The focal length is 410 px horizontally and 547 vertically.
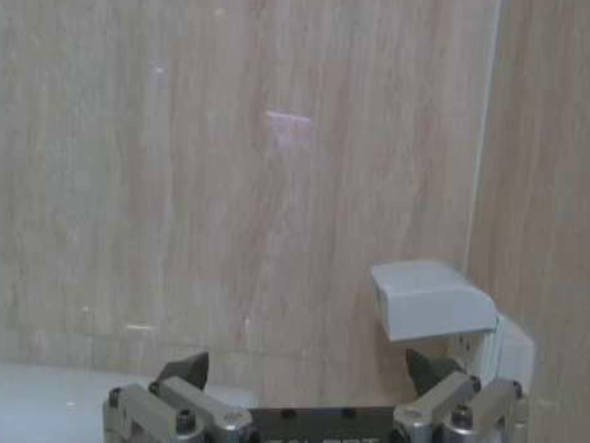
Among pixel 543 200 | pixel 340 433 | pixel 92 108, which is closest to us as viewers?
pixel 340 433

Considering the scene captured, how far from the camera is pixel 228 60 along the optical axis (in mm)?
501

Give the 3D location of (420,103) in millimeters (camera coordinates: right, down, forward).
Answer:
(159, -112, 522)

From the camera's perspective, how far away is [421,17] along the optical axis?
0.517 m

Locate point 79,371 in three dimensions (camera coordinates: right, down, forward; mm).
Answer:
(-251, 130, 466)

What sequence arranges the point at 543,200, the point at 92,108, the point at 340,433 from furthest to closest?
the point at 92,108
the point at 543,200
the point at 340,433

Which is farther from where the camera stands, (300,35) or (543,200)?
(300,35)

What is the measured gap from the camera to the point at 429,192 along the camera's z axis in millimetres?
528

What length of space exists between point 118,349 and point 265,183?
0.243 metres

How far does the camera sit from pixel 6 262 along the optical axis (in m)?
0.496

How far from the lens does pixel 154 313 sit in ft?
1.681

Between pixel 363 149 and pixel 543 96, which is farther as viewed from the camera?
pixel 363 149

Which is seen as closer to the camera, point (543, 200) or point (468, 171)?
point (543, 200)

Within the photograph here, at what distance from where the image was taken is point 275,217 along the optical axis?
1.693 feet

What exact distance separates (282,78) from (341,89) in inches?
2.90

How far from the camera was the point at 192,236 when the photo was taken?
510mm

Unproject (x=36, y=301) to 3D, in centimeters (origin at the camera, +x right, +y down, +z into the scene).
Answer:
(-32.3, 7.4, 50.1)

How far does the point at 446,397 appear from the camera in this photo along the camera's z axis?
0.142 meters

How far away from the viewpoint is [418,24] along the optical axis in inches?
20.37

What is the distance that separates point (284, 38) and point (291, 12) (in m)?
0.026

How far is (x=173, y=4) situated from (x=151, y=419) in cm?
44.7

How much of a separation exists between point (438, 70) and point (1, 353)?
0.611m

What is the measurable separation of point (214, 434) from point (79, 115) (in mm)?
460
